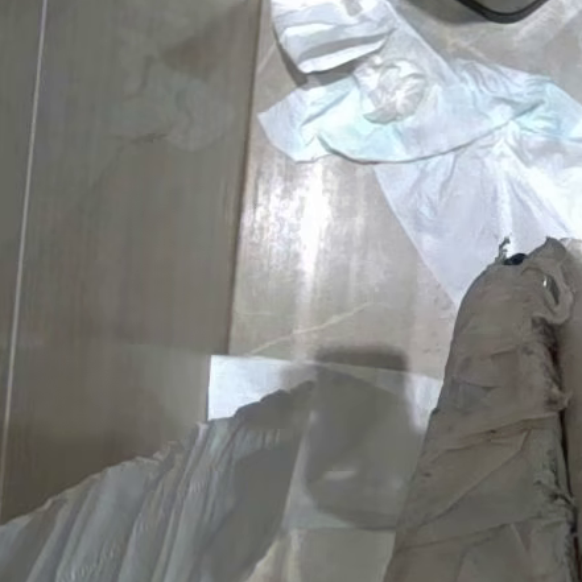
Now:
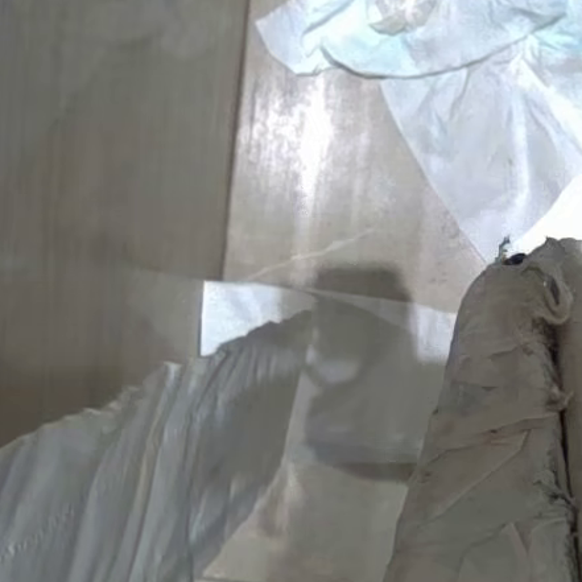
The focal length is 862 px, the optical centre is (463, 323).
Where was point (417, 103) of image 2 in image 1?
[409, 185]
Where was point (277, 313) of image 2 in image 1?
[281, 384]
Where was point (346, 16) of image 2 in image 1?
[341, 108]
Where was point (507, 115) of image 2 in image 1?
[492, 194]
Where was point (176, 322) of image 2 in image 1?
[185, 394]
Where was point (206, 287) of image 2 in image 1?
[213, 360]
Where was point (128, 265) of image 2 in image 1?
[143, 340]
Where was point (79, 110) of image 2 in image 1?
[103, 200]
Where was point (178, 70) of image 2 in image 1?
[189, 161]
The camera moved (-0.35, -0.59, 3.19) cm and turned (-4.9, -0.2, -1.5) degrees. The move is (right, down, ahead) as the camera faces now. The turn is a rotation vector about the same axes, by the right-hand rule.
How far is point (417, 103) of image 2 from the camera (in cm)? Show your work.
Match in image 1: (409, 185)
Lens distortion: small
Without the rotation = (409, 185) rotated by (4.9, 0.2, 1.5) degrees = (416, 107)
Shift in y = 107 - 103 = 4 px, too small to triangulate
Depth ≈ 53.8 cm
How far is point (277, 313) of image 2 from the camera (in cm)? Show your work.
Match in image 1: (281, 384)
Lens distortion: small
Without the rotation = (281, 384) rotated by (4.9, 0.2, 1.5) degrees = (284, 305)
Shift in y = 305 - 313 = -8 px, too small to triangulate
Depth ≈ 53.4 cm
